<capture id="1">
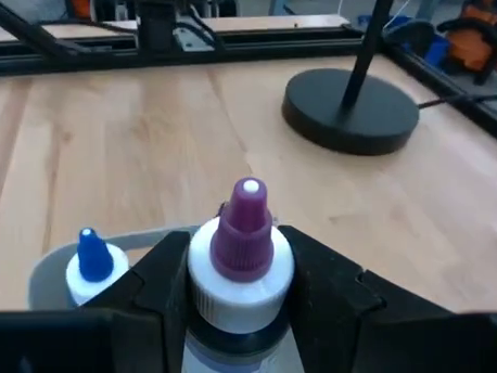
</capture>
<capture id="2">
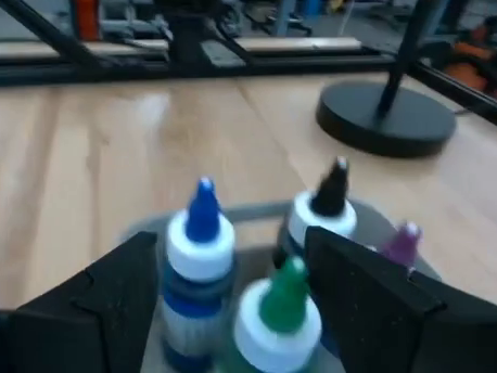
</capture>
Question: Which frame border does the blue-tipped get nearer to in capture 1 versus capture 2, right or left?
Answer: left

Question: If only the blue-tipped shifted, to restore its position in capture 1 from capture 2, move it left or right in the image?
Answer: left

